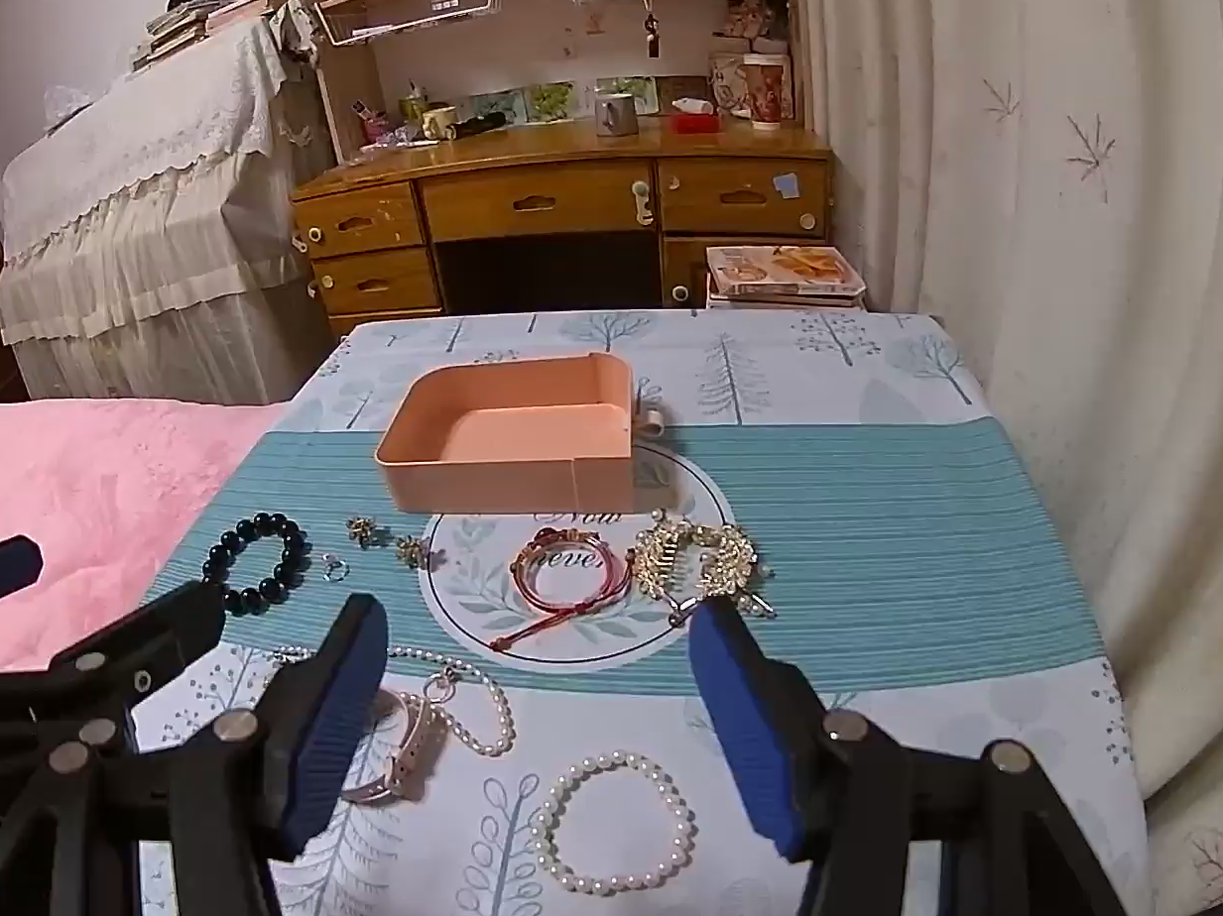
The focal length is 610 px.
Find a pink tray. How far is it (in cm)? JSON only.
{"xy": [511, 437], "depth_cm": 48.6}
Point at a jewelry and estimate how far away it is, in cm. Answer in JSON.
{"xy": [544, 827], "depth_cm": 25.1}
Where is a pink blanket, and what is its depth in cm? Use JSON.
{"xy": [102, 482], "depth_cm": 77.7}
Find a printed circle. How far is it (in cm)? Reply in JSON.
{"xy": [472, 598], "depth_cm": 37.2}
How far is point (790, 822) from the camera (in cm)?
6.5
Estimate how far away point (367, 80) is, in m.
1.430
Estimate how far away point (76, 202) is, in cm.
139.5
